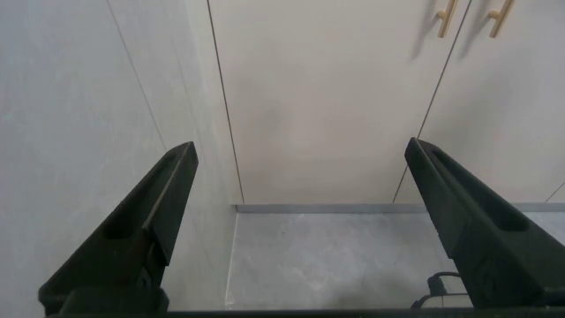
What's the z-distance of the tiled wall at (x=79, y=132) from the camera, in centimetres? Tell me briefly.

That's 20.1 centimeters.

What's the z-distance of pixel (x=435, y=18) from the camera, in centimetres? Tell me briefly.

That's 44.4 centimeters.

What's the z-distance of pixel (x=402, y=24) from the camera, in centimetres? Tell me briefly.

That's 44.1 centimeters.

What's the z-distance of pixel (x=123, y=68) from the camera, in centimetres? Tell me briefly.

That's 25.2 centimeters.

